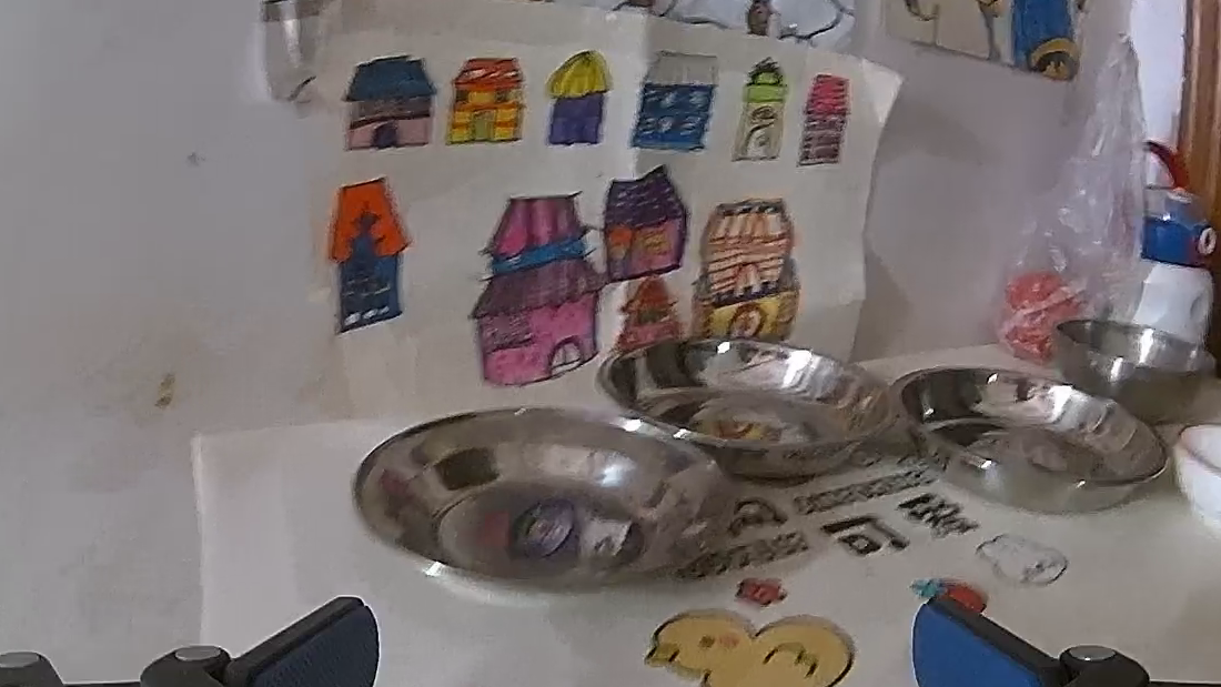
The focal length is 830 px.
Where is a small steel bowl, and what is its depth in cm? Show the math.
Position in the image: (527, 494)
Edges: (355, 480), (727, 514)
Span in pixels = √((727 - 355)² + (514 - 480)²) = 374 px
True span ≈ 15.4 cm
Distance = focal length × true span / span in pixels = 830 × 15.4 / 374 = 34.2 cm
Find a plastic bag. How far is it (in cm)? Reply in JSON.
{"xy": [1077, 263], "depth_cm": 57.1}
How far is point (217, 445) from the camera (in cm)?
39.6
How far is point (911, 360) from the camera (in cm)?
60.3
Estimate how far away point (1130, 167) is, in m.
0.530
